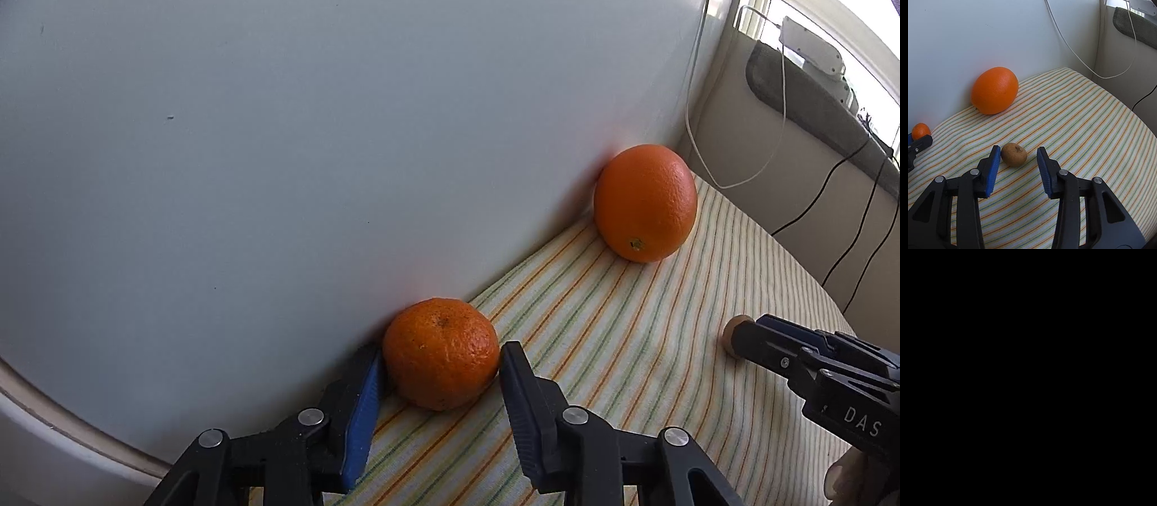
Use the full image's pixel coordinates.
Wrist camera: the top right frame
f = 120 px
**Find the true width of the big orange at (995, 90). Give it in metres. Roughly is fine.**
0.07 m

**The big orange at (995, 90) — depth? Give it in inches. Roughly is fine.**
6 in

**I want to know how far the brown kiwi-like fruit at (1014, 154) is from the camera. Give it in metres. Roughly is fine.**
0.11 m

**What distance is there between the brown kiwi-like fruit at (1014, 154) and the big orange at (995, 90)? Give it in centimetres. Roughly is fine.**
8 cm

